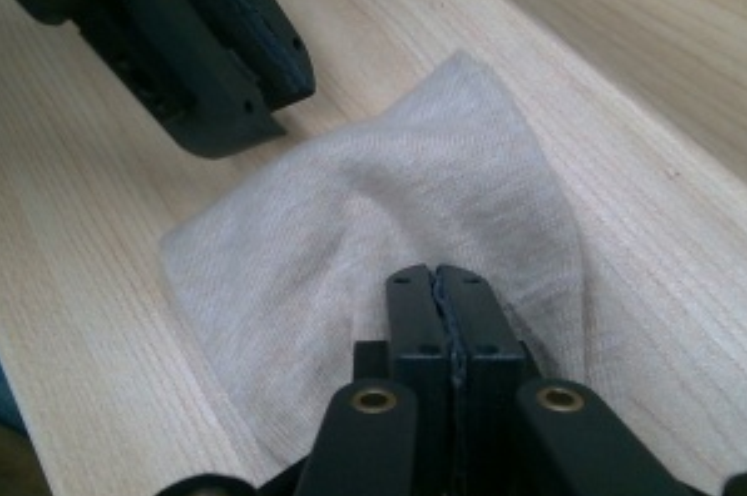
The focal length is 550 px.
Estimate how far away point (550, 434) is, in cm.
5.6
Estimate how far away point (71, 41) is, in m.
0.179
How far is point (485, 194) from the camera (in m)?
0.119
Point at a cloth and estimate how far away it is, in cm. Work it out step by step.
Location: (294, 276)
Edges: (205, 352), (562, 199)
Size in pixels = √((562 − 205)² + (352 − 199)²) = 388 px
True size ≈ 9.1 cm
Distance from the camera = focal length × true size / size in pixels = 550 × 9.1 / 388 = 12.9 cm
